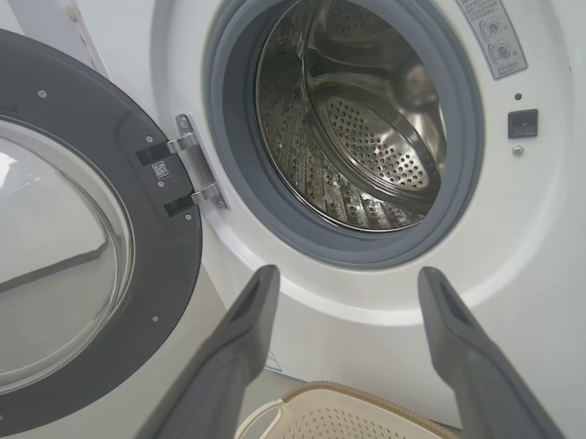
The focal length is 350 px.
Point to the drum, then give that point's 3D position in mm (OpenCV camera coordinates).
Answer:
(352, 126), at (120, -186, 699)

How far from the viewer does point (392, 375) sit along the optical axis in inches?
19.23

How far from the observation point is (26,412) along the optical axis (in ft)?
1.461

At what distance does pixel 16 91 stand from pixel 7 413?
36.4 cm

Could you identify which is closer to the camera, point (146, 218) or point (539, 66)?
point (539, 66)

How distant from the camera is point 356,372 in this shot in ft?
1.757

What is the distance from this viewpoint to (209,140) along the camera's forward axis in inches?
18.85

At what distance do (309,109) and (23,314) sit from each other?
0.551m

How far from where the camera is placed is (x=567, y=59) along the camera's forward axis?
0.213 meters

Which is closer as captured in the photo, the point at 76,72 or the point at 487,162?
the point at 487,162

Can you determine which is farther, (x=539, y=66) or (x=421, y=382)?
(x=421, y=382)

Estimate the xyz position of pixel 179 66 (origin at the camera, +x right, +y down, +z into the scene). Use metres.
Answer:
(-0.135, -0.184, 0.440)

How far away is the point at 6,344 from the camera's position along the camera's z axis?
0.424 metres

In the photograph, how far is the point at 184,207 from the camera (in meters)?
0.492

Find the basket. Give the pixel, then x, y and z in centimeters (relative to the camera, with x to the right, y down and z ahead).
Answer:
(346, 427), at (7.6, 29.5, 49.0)

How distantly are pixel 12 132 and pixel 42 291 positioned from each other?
0.575 ft

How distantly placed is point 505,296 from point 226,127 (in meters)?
0.371

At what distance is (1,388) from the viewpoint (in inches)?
17.03

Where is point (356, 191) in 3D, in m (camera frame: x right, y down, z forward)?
(0.130, -0.056, 0.715)
